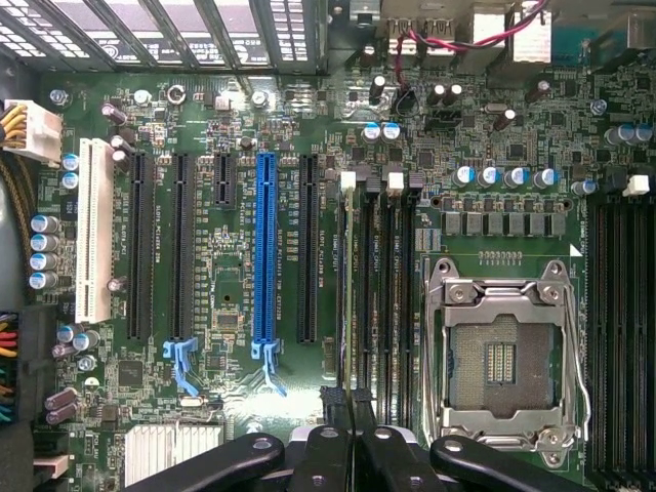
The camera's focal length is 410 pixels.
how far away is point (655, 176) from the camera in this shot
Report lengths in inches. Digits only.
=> 7.4
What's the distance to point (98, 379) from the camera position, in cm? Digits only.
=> 20.0
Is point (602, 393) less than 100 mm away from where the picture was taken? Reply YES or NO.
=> NO
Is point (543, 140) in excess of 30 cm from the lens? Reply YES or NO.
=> NO
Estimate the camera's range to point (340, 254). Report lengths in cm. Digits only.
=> 20.1
